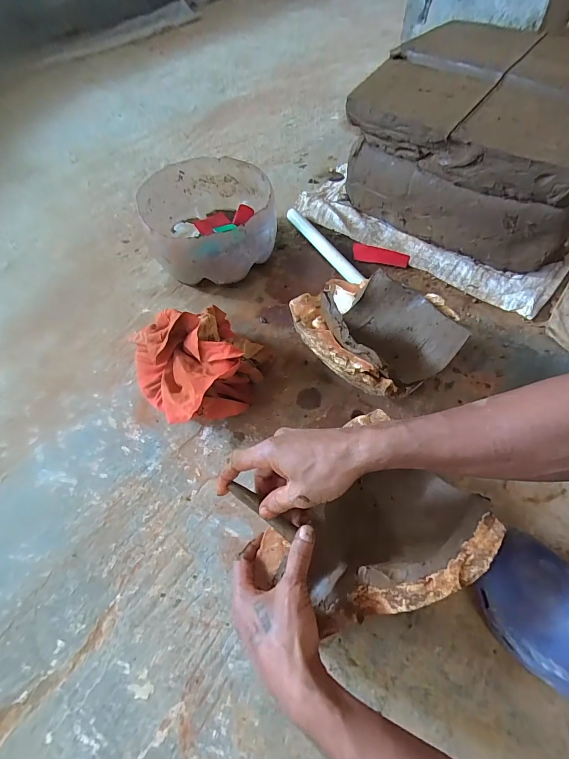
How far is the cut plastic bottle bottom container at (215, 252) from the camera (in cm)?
68.3
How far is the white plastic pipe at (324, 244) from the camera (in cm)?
71.7
